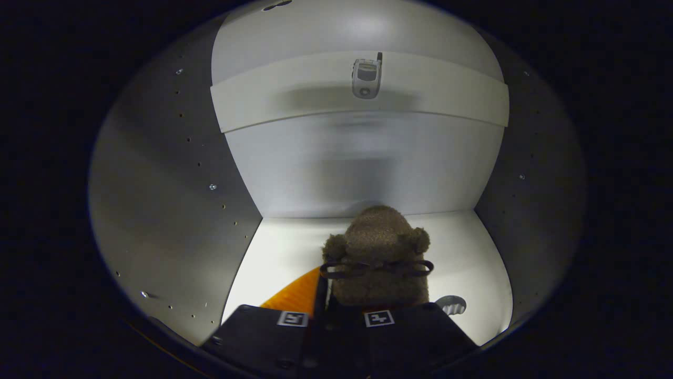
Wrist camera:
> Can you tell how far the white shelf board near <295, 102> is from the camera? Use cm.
Around 13.1 cm.
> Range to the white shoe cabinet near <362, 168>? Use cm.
About 17.7 cm from the camera.
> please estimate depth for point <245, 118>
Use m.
It's about 0.140 m away.
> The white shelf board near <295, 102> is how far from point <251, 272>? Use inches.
Straight line: 8.3 in.
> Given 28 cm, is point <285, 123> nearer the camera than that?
yes
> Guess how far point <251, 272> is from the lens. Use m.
I'd say 0.163 m.
